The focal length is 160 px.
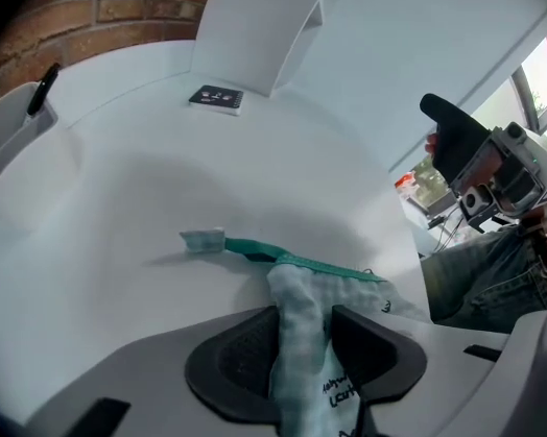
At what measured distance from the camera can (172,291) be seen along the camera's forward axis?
9.6 centimetres

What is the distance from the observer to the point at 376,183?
30.1cm

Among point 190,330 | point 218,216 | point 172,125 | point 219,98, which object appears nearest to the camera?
point 190,330

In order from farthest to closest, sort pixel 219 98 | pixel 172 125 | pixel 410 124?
pixel 410 124, pixel 219 98, pixel 172 125

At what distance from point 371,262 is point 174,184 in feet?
0.763

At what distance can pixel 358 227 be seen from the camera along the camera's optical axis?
19.5 cm

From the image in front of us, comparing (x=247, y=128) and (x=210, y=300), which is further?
(x=247, y=128)

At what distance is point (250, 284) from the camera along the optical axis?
11.5cm

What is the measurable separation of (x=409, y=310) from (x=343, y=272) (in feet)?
0.271

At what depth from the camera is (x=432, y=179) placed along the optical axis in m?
1.298

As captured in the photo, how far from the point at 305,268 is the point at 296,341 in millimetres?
55

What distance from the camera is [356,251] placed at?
0.170m

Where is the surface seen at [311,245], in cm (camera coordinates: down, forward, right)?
(2.7, 15.3, 3.8)

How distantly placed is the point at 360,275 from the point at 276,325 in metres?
0.085

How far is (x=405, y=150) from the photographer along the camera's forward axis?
626 millimetres

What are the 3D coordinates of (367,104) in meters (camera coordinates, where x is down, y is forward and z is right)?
(-0.522, 0.545, 0.397)

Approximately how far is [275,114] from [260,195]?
0.734 ft

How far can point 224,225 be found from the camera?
0.134 meters

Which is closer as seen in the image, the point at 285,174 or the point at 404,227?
the point at 285,174

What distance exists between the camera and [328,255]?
0.153 metres

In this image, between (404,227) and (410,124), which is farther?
(410,124)

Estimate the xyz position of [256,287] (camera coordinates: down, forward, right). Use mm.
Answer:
(52, 115, -14)

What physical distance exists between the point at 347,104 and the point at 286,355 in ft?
2.669
